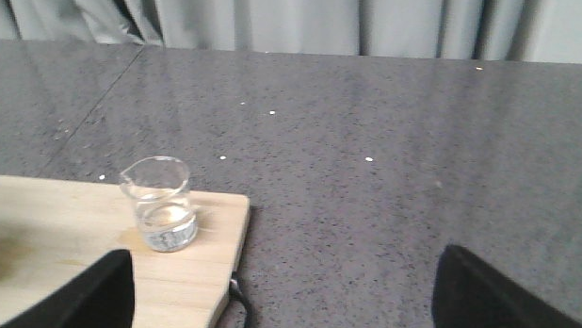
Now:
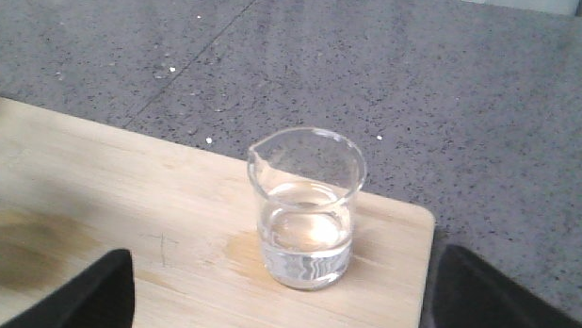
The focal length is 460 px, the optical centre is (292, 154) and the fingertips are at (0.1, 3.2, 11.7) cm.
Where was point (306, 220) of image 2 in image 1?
[165, 211]
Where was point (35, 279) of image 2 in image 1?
out of view
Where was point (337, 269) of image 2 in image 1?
[188, 236]
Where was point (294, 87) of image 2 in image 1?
[162, 131]
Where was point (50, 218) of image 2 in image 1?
out of view
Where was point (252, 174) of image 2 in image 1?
[125, 189]
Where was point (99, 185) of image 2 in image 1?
[27, 216]
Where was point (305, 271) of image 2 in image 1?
[169, 241]
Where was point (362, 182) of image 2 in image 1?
[186, 181]
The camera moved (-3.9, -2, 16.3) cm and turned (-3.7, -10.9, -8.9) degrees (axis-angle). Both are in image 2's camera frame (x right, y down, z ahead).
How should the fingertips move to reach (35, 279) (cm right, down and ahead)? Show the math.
Same point in image 1: out of view, so can't triangulate
Estimated depth ≈ 21.2 cm
Right of the camera ≈ -11.7 cm
Down from the camera ≈ 5.7 cm
Offset = (right, down, depth) - fingertips = (-11.7, 5.7, 21.2) - (0.1, 3.2, 11.7) = (-11.8, 2.5, 9.5) cm
Between the fingers? no
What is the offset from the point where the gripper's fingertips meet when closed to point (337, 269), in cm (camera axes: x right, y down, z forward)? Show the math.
Same point in image 1: (188, 236)
Lens distortion: small
With the camera's turn undone = (188, 236) rotated by (3.7, 10.9, 8.9) degrees = (269, 194)
Shift in y = 194 - 269 = -75 px
Pixels from centre = 194 - 154 = 40 px
Depth = (focal length * move down - pixels from centre * move ahead) / shift = (460 * (-2) - 40 * 16.3) / (-75) = (-920 - 652) / (-75) = -1572 / (-75) = 21.0 cm
Right of the camera = (x - centre x) * depth / focal length = (337 - 292) * 21.0 / 460 = 2.1 cm
Down from the camera = (y - centre y) * depth / focal length = (269 - 154) * 21.0 / 460 = 5.2 cm
Offset = (right, down, depth) - fingertips = (2.1, 5.2, 21.0) - (0.1, 3.2, 11.7) = (2.0, 2.0, 9.3) cm
Between the fingers? no
